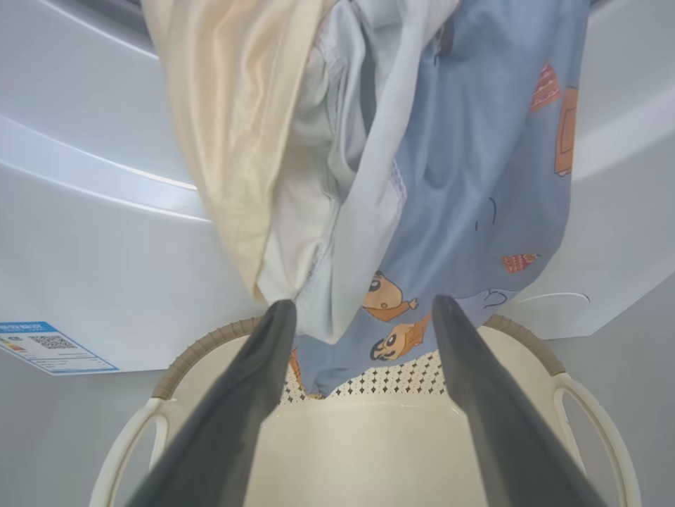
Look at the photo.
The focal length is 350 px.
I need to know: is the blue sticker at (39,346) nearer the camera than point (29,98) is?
No.
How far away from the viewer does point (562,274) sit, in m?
Approx. 0.260 metres.
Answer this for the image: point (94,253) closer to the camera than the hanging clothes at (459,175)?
No.
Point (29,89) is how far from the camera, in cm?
Approx. 14.9 centimetres.
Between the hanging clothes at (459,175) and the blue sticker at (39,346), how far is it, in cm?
Approx. 35.0 centimetres.
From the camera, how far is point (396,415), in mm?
Approx. 349 millimetres.
